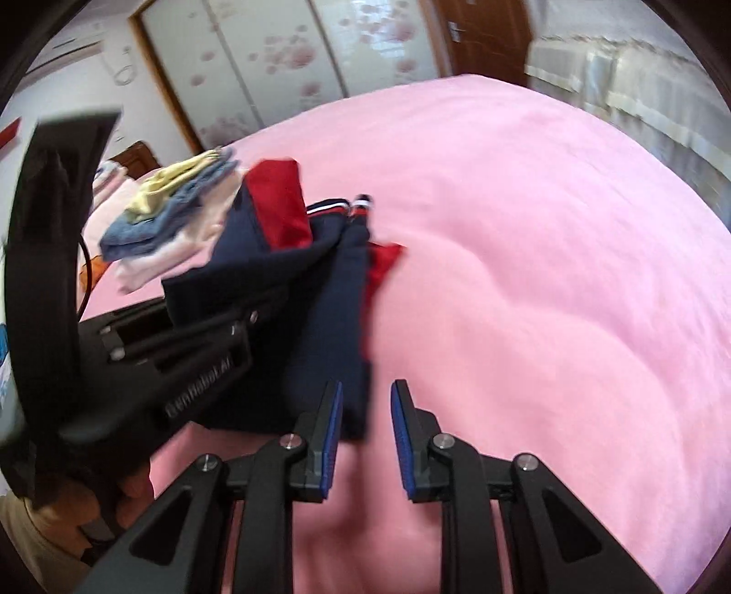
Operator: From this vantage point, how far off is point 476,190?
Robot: 0.262 metres.
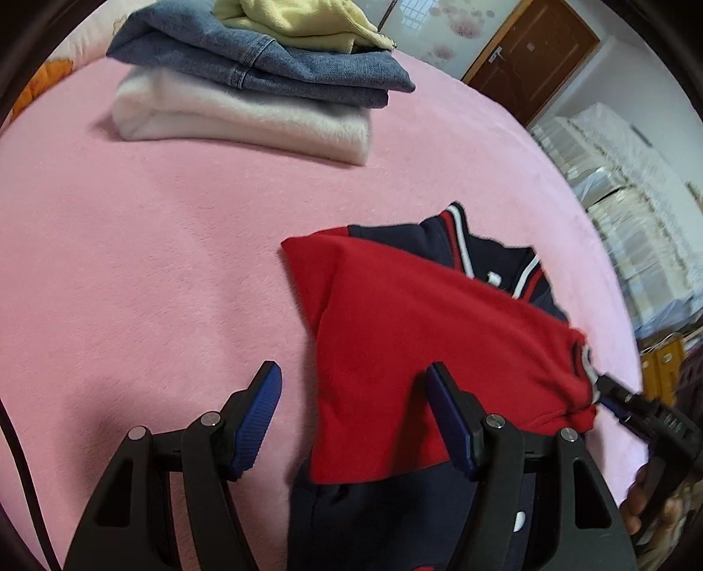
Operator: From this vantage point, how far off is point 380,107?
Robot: 0.188 metres.
